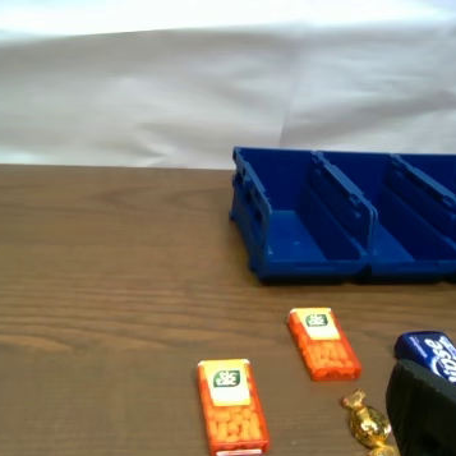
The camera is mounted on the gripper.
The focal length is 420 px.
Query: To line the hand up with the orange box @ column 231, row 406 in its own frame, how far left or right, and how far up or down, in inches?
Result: right: 1.1 inches; down: 6.1 inches
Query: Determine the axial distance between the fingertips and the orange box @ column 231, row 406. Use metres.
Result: roughly 0.125 metres
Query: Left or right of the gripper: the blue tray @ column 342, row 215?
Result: right
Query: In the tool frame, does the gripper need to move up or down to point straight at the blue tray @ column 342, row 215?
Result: down
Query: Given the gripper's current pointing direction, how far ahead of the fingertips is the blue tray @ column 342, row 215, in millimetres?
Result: roughly 312 millimetres
